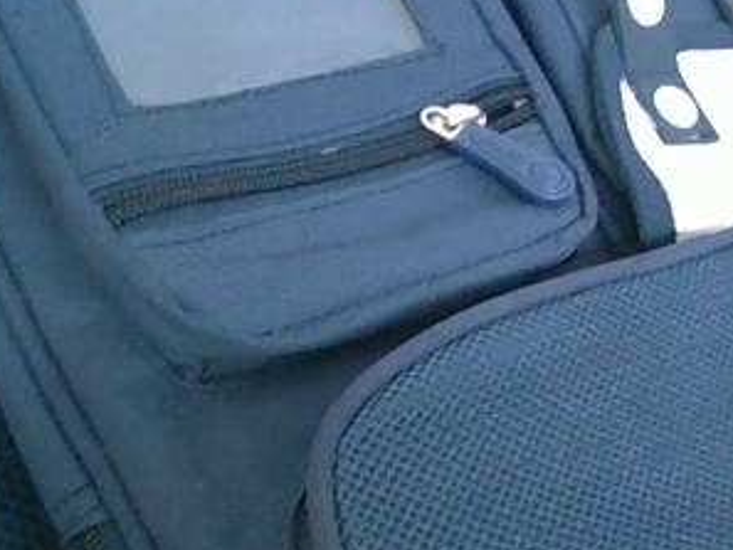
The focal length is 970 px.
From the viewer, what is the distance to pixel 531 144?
23.4cm

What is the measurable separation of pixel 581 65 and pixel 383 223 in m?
0.080

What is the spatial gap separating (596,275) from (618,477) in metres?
0.047

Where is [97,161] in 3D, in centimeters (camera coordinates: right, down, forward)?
(-5.2, -2.2, 20.1)

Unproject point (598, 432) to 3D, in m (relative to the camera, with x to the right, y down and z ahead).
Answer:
(0.047, 0.032, 0.193)

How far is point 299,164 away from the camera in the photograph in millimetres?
214

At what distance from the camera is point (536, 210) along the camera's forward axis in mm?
226

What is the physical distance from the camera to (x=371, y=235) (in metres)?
0.211

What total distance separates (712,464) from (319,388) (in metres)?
0.084

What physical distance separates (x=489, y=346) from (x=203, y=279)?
2.29 inches

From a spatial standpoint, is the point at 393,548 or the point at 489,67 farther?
the point at 489,67

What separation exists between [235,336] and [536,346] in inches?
2.40

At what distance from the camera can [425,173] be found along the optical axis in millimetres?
222

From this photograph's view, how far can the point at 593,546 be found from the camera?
7.08 inches

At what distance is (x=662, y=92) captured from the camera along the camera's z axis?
25.8 cm

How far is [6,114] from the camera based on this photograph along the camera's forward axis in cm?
20.9

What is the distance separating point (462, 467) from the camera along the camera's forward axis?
181 mm

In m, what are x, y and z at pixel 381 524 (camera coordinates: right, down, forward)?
(0.003, 0.044, 0.172)

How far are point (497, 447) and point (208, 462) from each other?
55 millimetres
